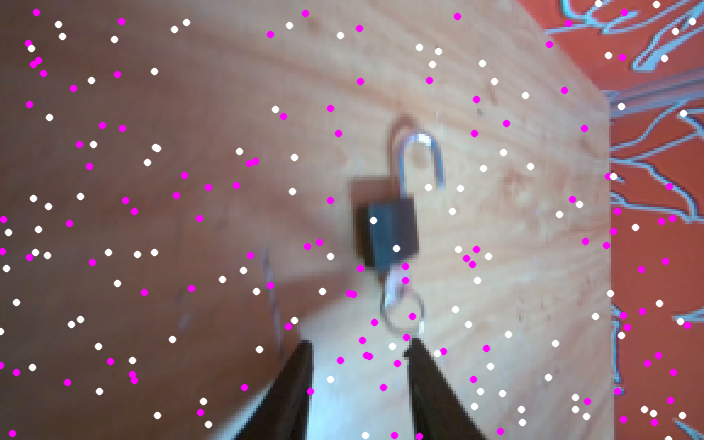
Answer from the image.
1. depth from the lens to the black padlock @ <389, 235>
11.2 centimeters
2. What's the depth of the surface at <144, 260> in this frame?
7.2 centimeters
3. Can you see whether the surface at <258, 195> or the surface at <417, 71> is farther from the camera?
the surface at <417, 71>
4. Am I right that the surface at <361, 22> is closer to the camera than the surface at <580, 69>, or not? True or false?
true
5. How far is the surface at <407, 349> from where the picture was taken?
13.4 centimeters
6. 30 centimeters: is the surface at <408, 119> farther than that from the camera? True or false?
false
